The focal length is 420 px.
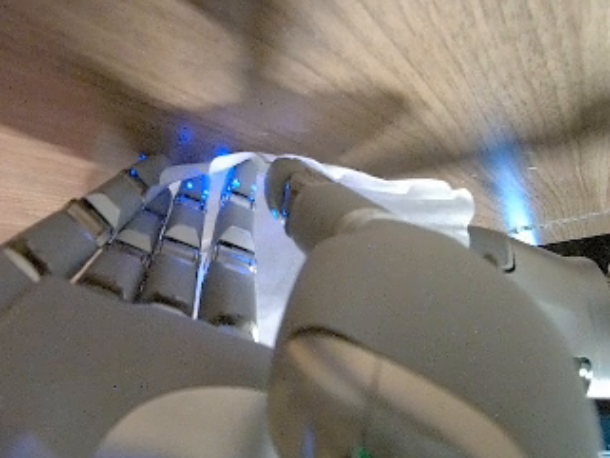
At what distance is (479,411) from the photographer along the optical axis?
2.19 inches

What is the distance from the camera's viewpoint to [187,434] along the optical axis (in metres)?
0.06

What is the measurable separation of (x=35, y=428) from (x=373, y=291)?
0.156 ft

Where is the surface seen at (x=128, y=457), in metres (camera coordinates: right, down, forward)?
(-0.023, 0.027, 0.052)

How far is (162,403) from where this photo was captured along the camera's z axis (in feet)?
0.19

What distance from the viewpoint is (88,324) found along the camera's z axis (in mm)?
61

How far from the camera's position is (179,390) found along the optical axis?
0.194ft

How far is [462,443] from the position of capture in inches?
2.14

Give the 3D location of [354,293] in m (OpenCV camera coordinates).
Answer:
(0.006, 0.008, 0.062)

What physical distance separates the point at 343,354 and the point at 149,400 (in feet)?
0.09

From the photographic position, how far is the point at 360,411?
54mm

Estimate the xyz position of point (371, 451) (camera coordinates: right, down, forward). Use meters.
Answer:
(0.007, 0.024, 0.055)

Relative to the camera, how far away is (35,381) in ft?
0.17

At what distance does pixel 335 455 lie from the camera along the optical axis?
55 mm
